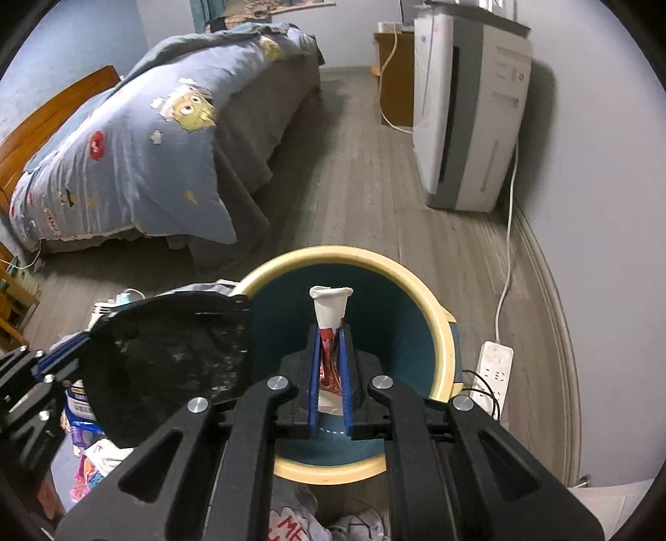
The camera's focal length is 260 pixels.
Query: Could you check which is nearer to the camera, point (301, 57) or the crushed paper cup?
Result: the crushed paper cup
